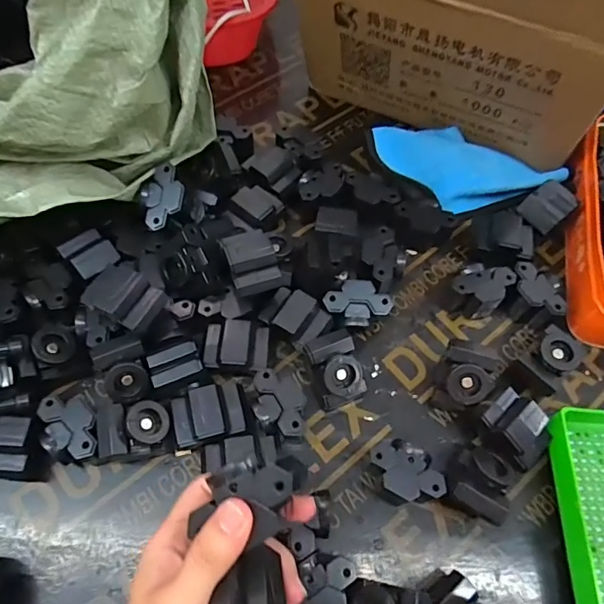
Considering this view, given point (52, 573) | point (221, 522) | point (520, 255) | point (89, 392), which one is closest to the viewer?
point (221, 522)

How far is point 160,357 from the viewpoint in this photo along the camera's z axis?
1.235 ft

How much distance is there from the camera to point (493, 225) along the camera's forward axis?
46.4cm

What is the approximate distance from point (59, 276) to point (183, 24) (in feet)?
0.759

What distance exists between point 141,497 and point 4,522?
0.324 feet

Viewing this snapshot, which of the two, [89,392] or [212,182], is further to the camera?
[212,182]

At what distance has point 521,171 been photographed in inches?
19.53

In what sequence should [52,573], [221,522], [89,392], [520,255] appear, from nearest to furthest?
1. [221,522]
2. [52,573]
3. [89,392]
4. [520,255]

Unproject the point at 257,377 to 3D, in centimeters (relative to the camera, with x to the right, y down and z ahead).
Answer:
(-3.5, 5.9, 38.3)

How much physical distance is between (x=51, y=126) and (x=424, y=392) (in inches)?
13.93

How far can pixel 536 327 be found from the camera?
44.4 cm

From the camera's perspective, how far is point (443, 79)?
0.458 metres

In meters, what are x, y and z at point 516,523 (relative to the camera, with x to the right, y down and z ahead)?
(0.165, 0.171, 0.376)

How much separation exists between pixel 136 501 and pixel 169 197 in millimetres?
243

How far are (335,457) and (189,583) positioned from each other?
191 millimetres

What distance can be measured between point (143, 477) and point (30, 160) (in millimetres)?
269

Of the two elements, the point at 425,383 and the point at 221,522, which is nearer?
the point at 221,522

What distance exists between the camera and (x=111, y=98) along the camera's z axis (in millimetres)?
352

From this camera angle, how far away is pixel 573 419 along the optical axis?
0.397 metres

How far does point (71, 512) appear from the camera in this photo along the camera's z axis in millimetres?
366

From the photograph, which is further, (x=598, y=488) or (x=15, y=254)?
(x=15, y=254)

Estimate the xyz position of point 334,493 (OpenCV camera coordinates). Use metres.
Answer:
(0.025, 0.148, 0.378)

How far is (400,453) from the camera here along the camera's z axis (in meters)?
0.361
